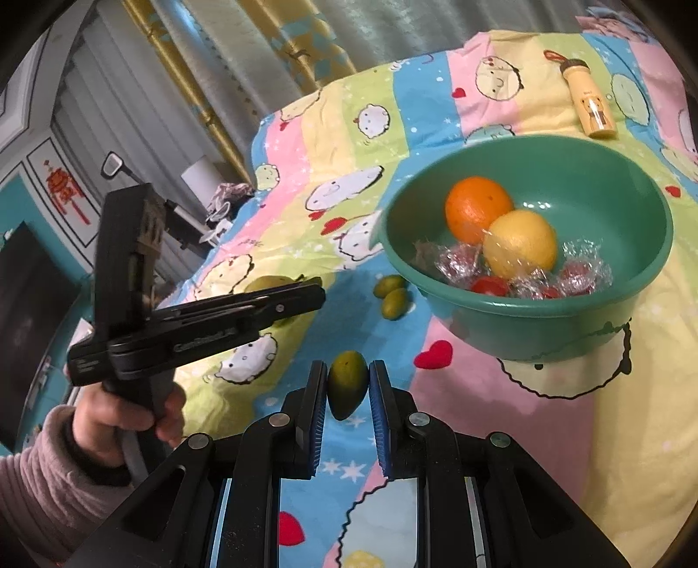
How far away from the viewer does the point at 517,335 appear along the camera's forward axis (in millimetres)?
105

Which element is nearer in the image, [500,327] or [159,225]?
[500,327]

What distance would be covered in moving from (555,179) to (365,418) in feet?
0.84

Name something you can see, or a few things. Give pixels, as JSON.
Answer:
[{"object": "green bowl", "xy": [655, 271]}]

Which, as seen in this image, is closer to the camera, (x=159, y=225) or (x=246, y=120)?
(x=159, y=225)

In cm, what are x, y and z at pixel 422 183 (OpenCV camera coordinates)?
(6.6, -10.0, 21.3)

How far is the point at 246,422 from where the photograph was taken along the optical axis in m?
0.21

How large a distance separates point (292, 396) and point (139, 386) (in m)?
0.10

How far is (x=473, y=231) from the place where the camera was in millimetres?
195

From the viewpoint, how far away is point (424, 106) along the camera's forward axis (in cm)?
41.1

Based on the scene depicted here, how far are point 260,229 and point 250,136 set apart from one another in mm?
728

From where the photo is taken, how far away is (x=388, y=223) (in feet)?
0.58

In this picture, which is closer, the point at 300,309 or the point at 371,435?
the point at 371,435

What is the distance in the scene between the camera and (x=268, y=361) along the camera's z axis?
25.7 centimetres

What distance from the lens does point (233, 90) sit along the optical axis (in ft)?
2.66

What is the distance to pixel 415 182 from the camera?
0.21 meters

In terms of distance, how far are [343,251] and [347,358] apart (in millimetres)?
221

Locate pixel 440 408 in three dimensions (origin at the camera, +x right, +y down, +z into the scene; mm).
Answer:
(57, 66, 146)
